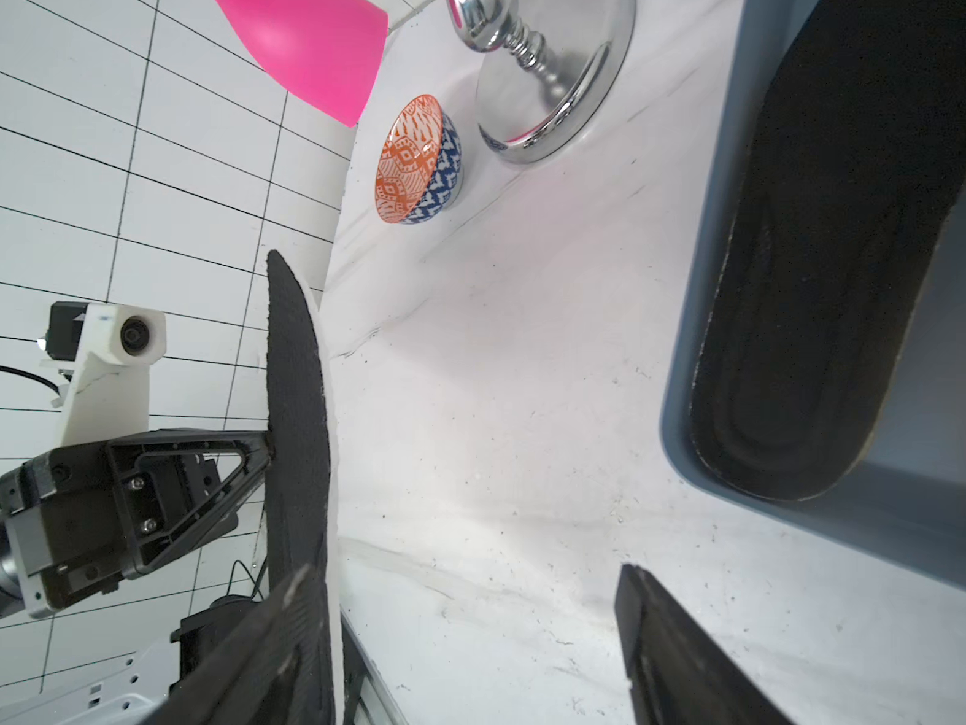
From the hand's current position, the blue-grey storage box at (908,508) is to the right.
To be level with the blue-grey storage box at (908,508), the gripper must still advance 62 mm.
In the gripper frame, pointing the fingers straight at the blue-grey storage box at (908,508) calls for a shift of 176 mm to the right and 37 mm down.
